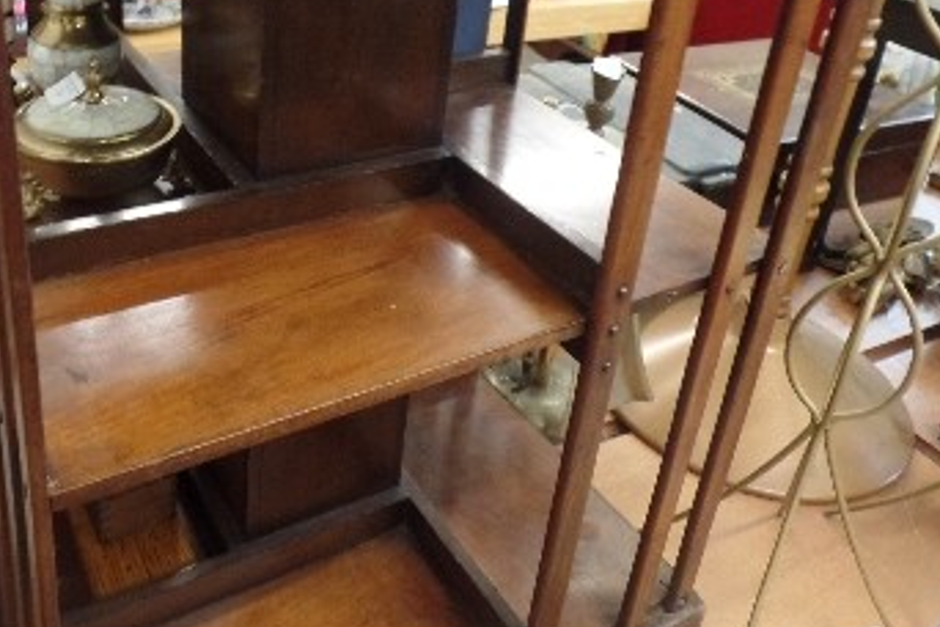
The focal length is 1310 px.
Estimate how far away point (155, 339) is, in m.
0.690
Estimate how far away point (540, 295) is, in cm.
75.3
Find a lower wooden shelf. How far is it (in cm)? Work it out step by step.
Location: (388, 551)
Edges: (70, 617), (614, 512)
Size in the image = √((614 - 70)² + (617 - 512)²) = 554 px
Physical size ≈ 39.6 cm
Distance = focal length × physical size / size in the image = 1310 × 39.6 / 554 = 93.6 cm
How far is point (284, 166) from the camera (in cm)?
80.4
